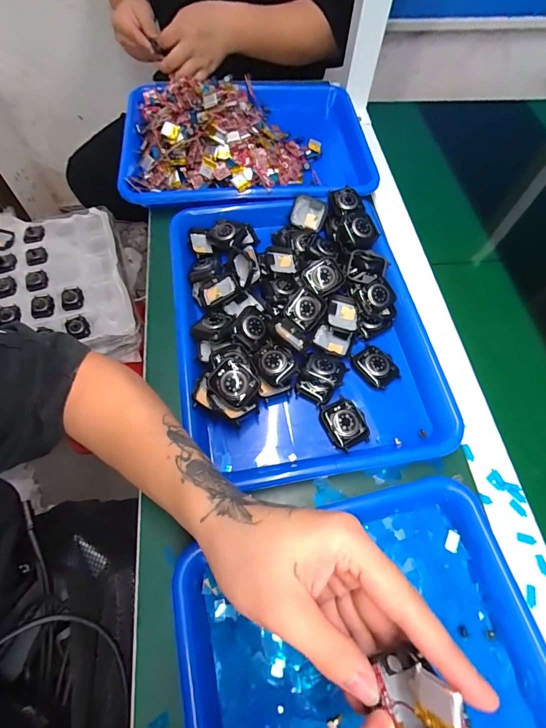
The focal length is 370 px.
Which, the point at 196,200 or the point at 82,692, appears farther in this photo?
the point at 196,200

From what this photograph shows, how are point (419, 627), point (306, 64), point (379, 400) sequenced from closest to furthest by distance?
point (419, 627)
point (379, 400)
point (306, 64)

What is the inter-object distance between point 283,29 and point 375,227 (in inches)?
18.06

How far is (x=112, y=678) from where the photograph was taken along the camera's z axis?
1.080ft

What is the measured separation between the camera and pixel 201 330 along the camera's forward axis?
36.6 centimetres

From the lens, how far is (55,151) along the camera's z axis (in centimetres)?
118.2

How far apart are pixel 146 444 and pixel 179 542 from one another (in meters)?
0.11

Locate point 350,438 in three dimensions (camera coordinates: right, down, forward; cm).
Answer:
(7.2, 6.8, 33.7)

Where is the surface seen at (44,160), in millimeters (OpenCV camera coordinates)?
(-752, -670, 1204)

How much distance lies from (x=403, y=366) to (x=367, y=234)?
157 mm

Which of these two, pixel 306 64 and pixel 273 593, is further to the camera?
pixel 306 64

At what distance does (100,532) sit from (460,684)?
0.39 metres

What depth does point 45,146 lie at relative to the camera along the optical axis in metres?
1.17

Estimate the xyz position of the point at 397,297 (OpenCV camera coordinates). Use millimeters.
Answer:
(135, -73, 399)

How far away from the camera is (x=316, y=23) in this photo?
2.027 ft

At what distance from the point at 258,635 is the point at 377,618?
12.7 cm

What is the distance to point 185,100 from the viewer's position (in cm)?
48.8

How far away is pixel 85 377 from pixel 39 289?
48.7 centimetres

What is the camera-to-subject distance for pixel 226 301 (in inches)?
15.40

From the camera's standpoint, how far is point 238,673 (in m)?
0.26

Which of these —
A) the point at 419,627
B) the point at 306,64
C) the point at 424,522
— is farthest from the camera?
the point at 306,64

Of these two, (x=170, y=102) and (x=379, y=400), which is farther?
(x=170, y=102)

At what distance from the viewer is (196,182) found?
48.2 cm
